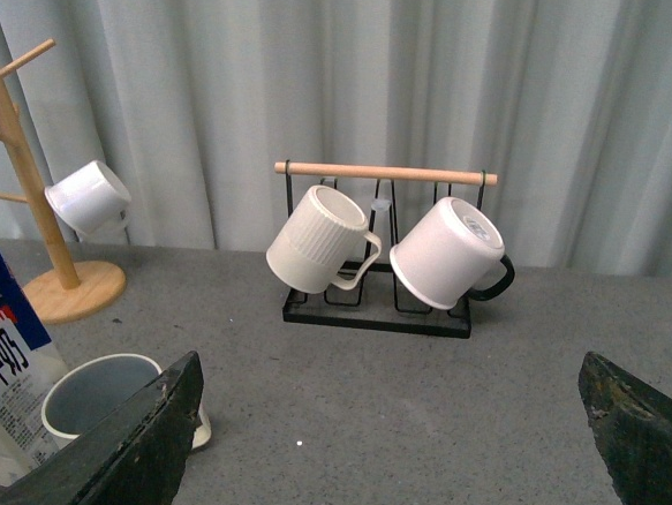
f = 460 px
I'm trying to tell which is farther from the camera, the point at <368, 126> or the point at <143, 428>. the point at <368, 126>
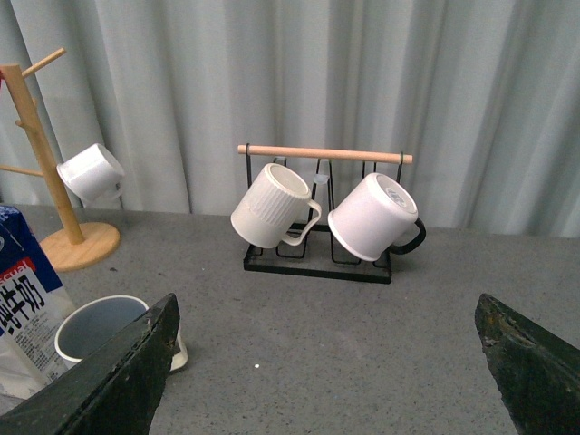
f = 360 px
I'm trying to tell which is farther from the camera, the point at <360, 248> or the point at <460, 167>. the point at <460, 167>
